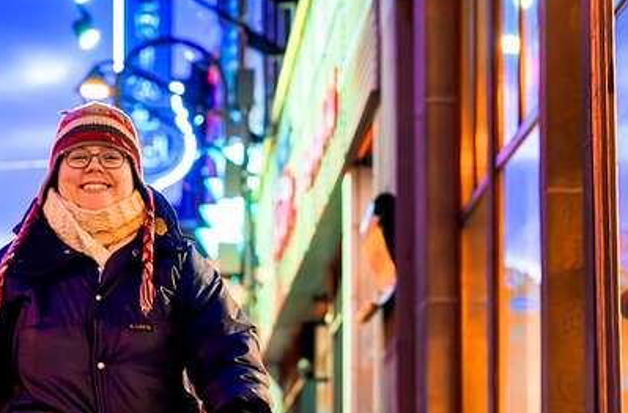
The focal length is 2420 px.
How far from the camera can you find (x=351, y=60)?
2013cm

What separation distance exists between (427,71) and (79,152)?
8.34 metres

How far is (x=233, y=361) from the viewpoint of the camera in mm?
6546

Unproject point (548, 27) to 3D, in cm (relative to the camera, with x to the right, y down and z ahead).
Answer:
(104, -80, 1077)

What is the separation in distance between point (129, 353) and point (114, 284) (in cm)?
20

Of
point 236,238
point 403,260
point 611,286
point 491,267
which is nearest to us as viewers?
point 611,286

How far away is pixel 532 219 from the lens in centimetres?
1159

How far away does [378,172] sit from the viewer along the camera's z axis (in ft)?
58.8

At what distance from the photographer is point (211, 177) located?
160ft

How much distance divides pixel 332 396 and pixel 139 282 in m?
19.3

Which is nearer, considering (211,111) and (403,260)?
(403,260)

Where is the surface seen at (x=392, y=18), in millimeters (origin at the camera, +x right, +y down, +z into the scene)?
(536, -1280, 16464)

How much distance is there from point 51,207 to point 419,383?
839 centimetres

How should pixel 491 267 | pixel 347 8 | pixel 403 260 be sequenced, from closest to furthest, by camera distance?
pixel 491 267
pixel 403 260
pixel 347 8

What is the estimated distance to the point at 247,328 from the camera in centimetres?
670

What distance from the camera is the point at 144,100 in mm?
45319

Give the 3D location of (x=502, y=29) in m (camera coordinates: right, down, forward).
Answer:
(1.01, -0.95, 12.97)

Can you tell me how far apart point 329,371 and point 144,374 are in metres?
21.2

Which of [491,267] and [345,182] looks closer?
[491,267]

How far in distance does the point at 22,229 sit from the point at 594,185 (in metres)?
1.62

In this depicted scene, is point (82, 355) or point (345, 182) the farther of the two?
point (345, 182)

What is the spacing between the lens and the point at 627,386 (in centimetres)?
903

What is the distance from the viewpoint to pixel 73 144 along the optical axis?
665cm
